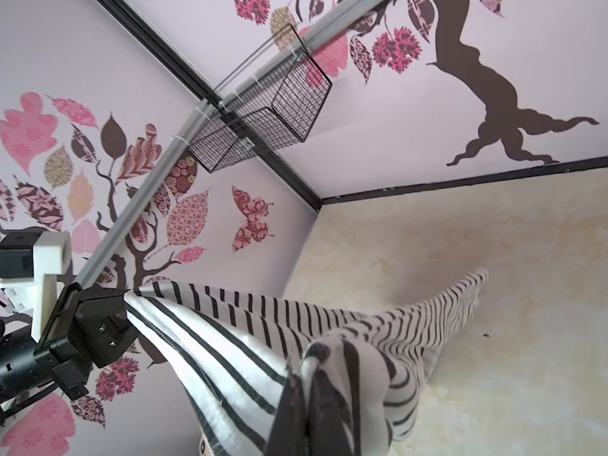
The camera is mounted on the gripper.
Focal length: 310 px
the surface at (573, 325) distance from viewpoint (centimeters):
42
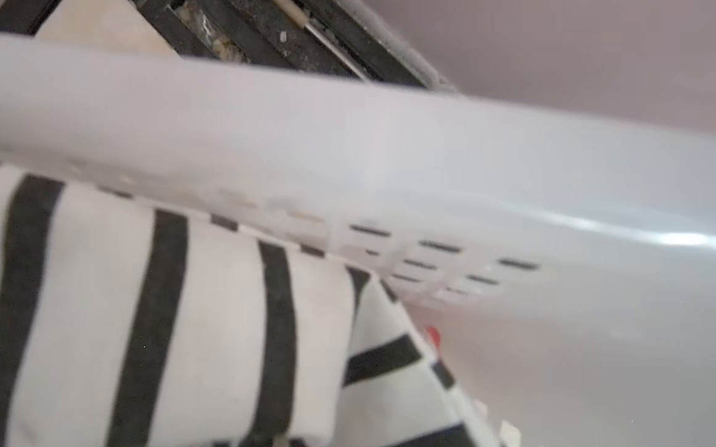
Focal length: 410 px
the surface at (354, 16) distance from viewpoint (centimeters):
19
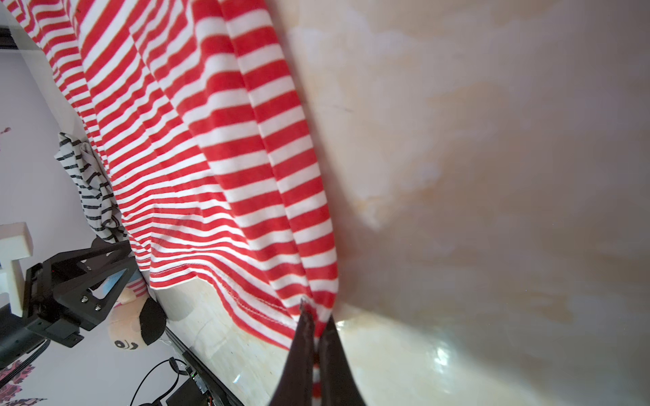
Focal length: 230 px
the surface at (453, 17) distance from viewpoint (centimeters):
5
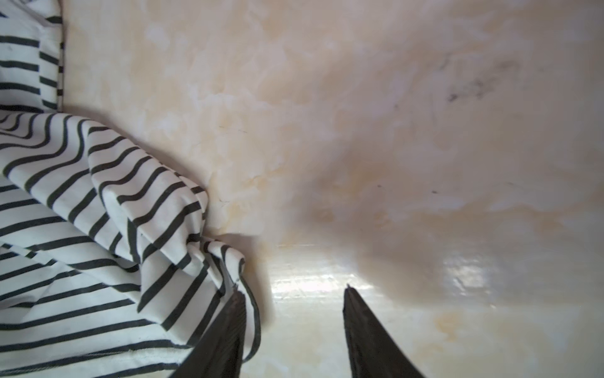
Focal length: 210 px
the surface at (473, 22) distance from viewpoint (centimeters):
9
